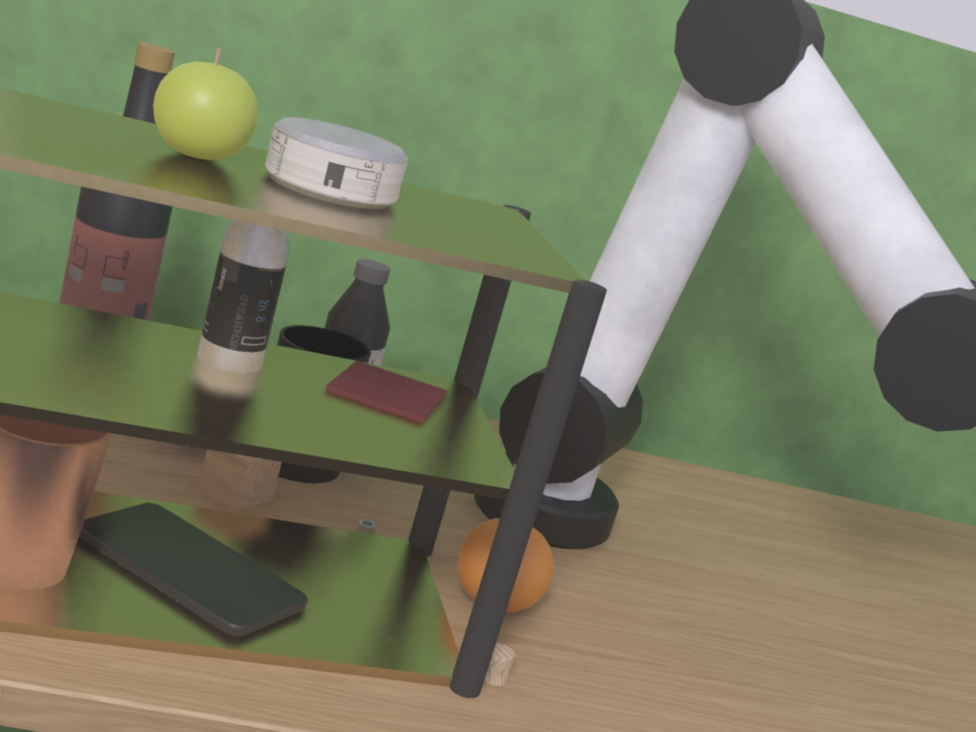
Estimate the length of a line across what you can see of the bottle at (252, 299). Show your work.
True size ≈ 4.2 cm
Opposite edges: (211, 290), (276, 305)
Size in pixels = √((276 - 211)² + (305 - 290)²) = 67 px
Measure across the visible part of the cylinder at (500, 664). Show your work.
True size ≈ 2.7 cm
Opposite edges: (494, 685), (506, 645)
Size in pixels = √((506 - 494)² + (685 - 645)²) = 42 px
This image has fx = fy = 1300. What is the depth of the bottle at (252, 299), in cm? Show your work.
Depth = focal length × true size / size in pixels = 1300 × 4.2 / 67 = 81.5 cm
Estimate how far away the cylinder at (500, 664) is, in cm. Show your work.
Depth = focal length × true size / size in pixels = 1300 × 2.7 / 42 = 83.6 cm
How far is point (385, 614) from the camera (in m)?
0.889
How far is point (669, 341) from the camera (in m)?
1.473
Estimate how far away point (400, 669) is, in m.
0.828
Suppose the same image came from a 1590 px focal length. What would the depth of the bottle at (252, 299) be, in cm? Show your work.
Depth = focal length × true size / size in pixels = 1590 × 4.2 / 67 = 99.7 cm
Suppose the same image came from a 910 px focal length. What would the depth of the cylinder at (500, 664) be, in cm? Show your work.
Depth = focal length × true size / size in pixels = 910 × 2.7 / 42 = 58.5 cm
